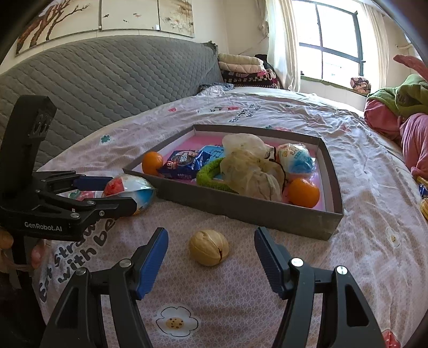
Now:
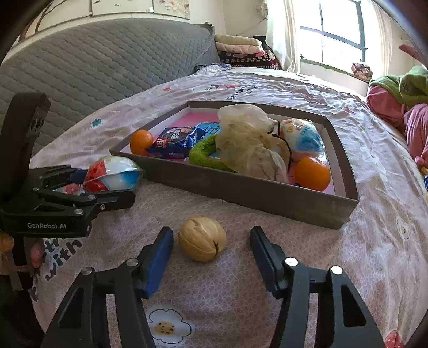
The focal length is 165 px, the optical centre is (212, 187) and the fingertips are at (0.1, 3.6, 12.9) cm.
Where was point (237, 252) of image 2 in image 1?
[237, 259]
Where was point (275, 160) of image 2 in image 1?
[270, 182]
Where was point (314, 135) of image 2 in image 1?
[306, 158]
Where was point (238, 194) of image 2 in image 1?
[239, 211]
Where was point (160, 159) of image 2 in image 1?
[170, 180]
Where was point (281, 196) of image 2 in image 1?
[275, 213]
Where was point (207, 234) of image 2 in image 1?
[213, 242]
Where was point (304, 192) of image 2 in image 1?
[295, 209]
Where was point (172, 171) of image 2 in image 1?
[181, 190]
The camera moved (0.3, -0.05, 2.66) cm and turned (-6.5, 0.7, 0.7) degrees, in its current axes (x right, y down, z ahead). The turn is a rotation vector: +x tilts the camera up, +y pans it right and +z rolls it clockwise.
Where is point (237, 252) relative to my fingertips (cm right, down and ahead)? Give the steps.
Match in image 1: (237, 259)
Lens distortion: too large to triangulate
Estimated depth ≈ 11.2 cm
Right of the camera ≈ 1.8 cm
Down from the camera ≈ 4.7 cm
Offset = (right, down, depth) − fingertips = (1.8, 4.7, 11.2) − (0.1, 3.6, 12.9) = (1.7, 1.1, -1.7) cm
Would the fingertips close on that exact spot? yes
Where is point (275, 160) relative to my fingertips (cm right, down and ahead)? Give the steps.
Match in image 1: (270, 182)
Lens distortion: small
With the camera's turn undone = (270, 182) rotated by (6.5, -0.7, -0.7) degrees = (268, 162)
Parallax in x = 268 − 275 = -7 px, too small to triangulate
Estimated depth ≈ 13.6 cm
Right of the camera ≈ 5.6 cm
Down from the camera ≈ -2.4 cm
Offset = (right, down, depth) − fingertips = (5.6, -2.4, 13.6) − (0.1, 3.6, 12.9) = (5.5, -6.0, 0.7) cm
Would the fingertips close on that exact spot? no
